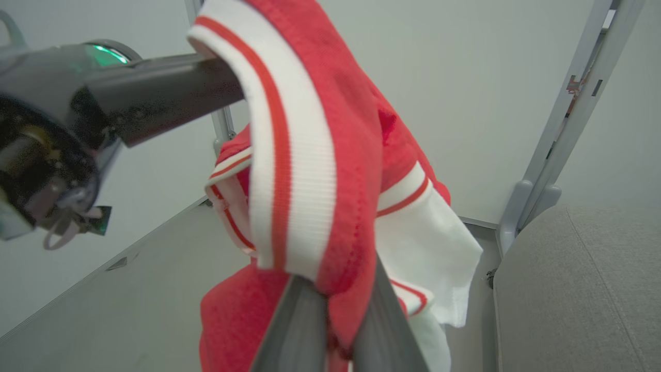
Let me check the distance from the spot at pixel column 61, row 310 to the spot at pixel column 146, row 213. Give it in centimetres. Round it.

30 centimetres

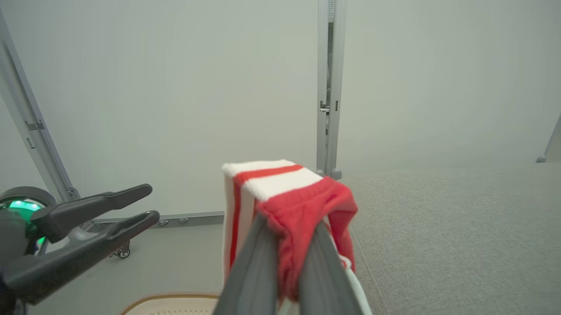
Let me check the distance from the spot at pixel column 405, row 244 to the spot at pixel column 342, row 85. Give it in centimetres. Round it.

54 centimetres

